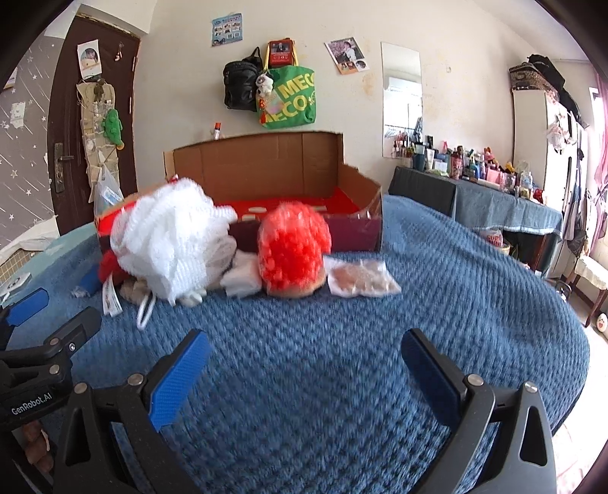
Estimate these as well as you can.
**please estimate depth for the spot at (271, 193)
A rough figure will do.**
46 centimeters.

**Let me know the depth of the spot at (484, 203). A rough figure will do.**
81 centimeters.

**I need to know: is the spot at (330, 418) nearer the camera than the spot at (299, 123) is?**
Yes.

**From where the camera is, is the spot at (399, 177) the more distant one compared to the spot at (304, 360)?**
Yes.

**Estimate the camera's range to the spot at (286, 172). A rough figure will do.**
44 centimeters.

